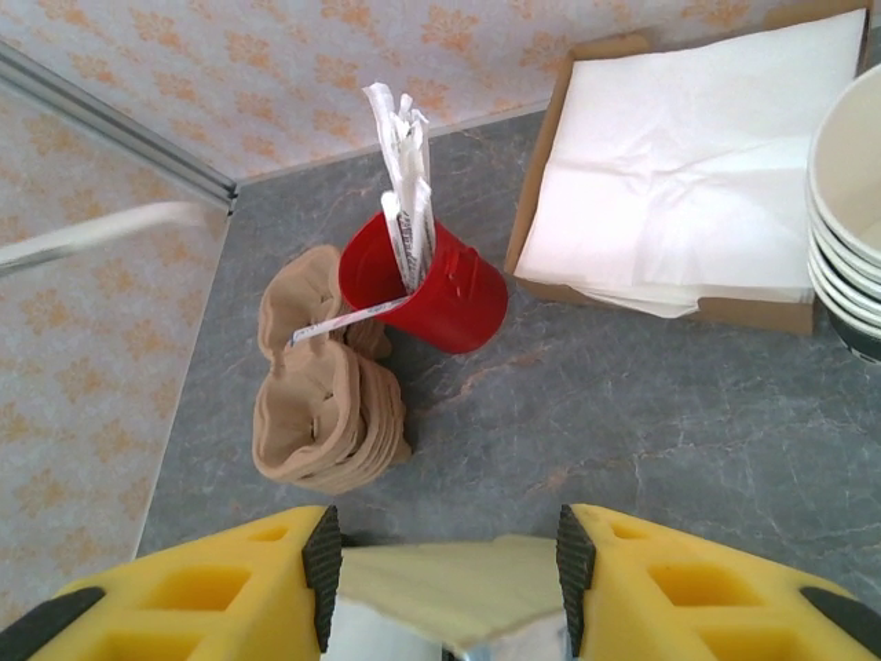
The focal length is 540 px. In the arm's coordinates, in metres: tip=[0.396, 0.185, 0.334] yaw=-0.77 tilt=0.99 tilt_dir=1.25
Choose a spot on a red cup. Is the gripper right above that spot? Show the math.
Red cup: pixel (457, 309)
Where the gripper would land: (726, 544)
Gap right in the image ≈ -0.152 m
Gap up in the image ≈ 0.174 m
Image right, in the arm's axes = (cos(yaw), sin(yaw)) = (cos(-0.77), sin(-0.77)) = (0.718, -0.696)
Image up, in the arm's axes = (-sin(yaw), cos(yaw)) = (0.696, 0.718)
Move = gap right × image right + gap up × image up = -0.152 × (0.718, -0.696) + 0.174 × (0.696, 0.718) = (0.012, 0.231) m
Target = tip + move = (0.396, 0.185) + (0.012, 0.231) = (0.408, 0.416) m
Length of the move = √(0.012² + 0.231²) = 0.231 m
Lined up (within 0.02 m)? 0.231 ≥ 0.02, so no
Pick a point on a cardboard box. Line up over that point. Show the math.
Cardboard box: pixel (793, 317)
Where the gripper would land: (726, 544)
Gap right in the image ≈ 0.066 m
Gap up in the image ≈ 0.126 m
Image right, in the arm's axes = (cos(yaw), sin(yaw)) = (cos(-0.77), sin(-0.77)) = (0.718, -0.696)
Image up, in the arm's axes = (-sin(yaw), cos(yaw)) = (0.696, 0.718)
Move = gap right × image right + gap up × image up = 0.066 × (0.718, -0.696) + 0.126 × (0.696, 0.718) = (0.135, 0.045) m
Target = tip + move = (0.396, 0.185) + (0.135, 0.045) = (0.531, 0.230) m
Length of the move = √(0.135² + 0.045²) = 0.142 m
Lined up before moving (within 0.02 m)? 0.142 ≥ 0.02, so no
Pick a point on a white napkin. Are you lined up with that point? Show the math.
White napkin: pixel (671, 200)
Where the gripper would land: (726, 544)
Gap right in the image ≈ 0.013 m, after correcting for the viewing angle (in raw pixels, the point is left of the landing spot)
Gap up in the image ≈ 0.222 m
Image right, in the arm's axes = (cos(yaw), sin(yaw)) = (cos(-0.77), sin(-0.77)) = (0.718, -0.696)
Image up, in the arm's axes = (-sin(yaw), cos(yaw)) = (0.696, 0.718)
Move = gap right × image right + gap up × image up = 0.013 × (0.718, -0.696) + 0.222 × (0.696, 0.718) = (0.164, 0.150) m
Target = tip + move = (0.396, 0.185) + (0.164, 0.150) = (0.560, 0.335) m
Length of the move = √(0.164² + 0.150²) = 0.222 m
Lined up (within 0.02 m)? 0.222 ≥ 0.02, so no
